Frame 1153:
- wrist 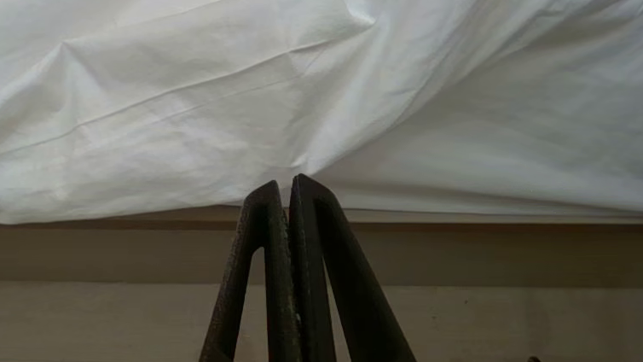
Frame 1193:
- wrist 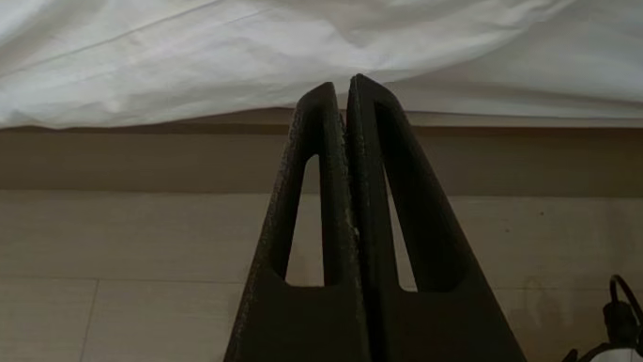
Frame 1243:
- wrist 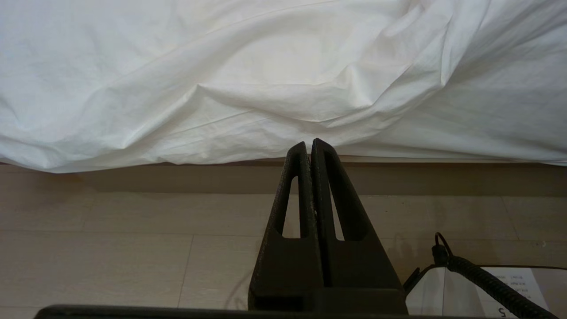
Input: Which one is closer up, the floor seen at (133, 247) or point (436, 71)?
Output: Of the floor seen at (133, 247) and point (436, 71), the lower depth value goes to point (436, 71).
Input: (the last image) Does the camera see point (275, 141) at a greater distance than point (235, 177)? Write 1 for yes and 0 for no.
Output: 0
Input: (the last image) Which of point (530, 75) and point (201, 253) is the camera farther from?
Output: Between point (530, 75) and point (201, 253), the more distant from the lens is point (201, 253).
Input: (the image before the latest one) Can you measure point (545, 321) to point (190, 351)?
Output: Point (190, 351) lies at a distance from point (545, 321) of about 458 mm.
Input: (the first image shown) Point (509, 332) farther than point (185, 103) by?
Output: Subtracting the depth of point (185, 103) from that of point (509, 332) gives 549 mm.
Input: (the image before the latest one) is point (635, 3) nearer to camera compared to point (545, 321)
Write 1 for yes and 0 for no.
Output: 1
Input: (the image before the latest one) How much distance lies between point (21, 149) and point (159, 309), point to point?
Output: distance from point (21, 149) to point (159, 309) is roughly 301 mm
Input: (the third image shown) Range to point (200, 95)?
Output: Point (200, 95) has a depth from the camera of 348 mm.
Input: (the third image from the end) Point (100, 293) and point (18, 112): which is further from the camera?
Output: Out of point (100, 293) and point (18, 112), the one further from the camera is point (100, 293).
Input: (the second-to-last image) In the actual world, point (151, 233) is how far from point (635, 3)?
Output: The 3D distance between point (151, 233) and point (635, 3) comes to 661 mm.
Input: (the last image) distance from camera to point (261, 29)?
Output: Point (261, 29) is at a depth of 335 mm.
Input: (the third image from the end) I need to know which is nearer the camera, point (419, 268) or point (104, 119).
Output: Of point (419, 268) and point (104, 119), the lower depth value goes to point (104, 119).
